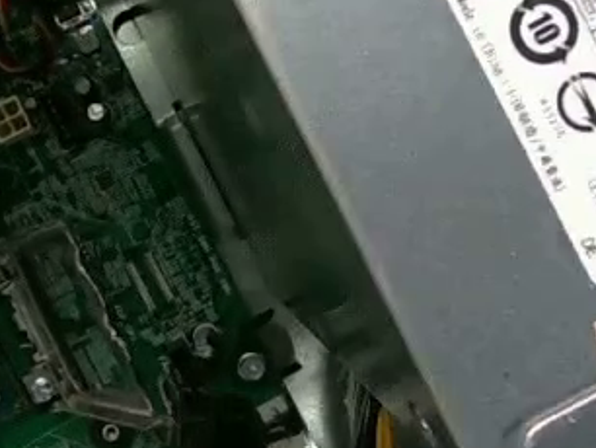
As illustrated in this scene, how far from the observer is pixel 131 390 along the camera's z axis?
0.214 meters

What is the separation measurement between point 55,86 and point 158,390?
90 mm

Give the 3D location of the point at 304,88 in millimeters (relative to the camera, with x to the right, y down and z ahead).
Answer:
(1, -13, 75)

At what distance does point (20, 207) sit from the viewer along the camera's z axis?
0.206m

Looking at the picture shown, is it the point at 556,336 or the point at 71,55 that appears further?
the point at 71,55

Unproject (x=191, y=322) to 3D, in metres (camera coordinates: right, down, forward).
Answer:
(-0.030, 0.028, 0.217)

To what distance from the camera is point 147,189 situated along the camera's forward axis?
0.212 meters

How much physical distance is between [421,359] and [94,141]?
0.496 ft

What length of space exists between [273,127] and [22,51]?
0.139 meters

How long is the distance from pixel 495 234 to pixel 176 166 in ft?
0.480

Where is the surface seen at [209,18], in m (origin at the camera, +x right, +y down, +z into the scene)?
(-0.011, -0.025, 0.093)

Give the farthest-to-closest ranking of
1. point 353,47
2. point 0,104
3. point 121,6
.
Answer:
point 121,6
point 0,104
point 353,47

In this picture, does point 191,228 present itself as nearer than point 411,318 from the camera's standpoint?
No

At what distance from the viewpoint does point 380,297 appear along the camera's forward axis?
0.078 m

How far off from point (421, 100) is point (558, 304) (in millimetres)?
24

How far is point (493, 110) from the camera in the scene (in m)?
0.078

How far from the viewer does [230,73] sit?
100 mm

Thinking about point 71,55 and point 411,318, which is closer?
point 411,318

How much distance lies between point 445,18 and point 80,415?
171mm

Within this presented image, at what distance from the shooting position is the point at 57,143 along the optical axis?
20.6 centimetres

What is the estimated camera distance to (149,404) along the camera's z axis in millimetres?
215

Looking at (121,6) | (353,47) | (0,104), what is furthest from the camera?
(121,6)

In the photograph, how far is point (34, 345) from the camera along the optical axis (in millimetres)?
207
